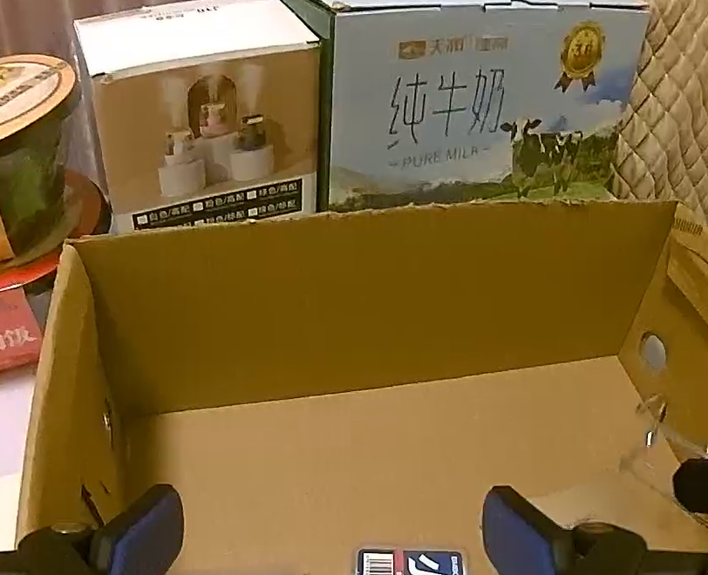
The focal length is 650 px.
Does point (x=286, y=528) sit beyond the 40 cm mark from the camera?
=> no
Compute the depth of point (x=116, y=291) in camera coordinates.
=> Looks like 29.9 cm.
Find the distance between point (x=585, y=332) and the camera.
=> 39.9 cm.
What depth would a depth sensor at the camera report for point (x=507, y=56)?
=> Depth: 40.8 cm.
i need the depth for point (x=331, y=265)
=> 32.1 cm, roughly.
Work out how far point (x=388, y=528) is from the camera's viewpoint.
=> About 31.8 cm from the camera.
